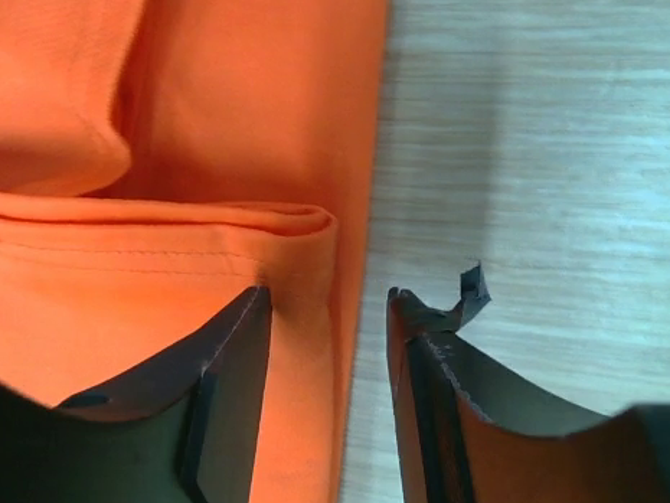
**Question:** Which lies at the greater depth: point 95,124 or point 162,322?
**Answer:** Point 162,322.

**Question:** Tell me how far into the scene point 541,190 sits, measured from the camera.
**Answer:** 0.147m.

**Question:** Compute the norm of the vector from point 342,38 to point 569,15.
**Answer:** 0.055m.

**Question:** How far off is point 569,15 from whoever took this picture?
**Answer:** 0.130m.

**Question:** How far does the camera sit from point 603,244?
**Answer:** 0.148m.

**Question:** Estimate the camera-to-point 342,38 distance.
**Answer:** 0.142m.

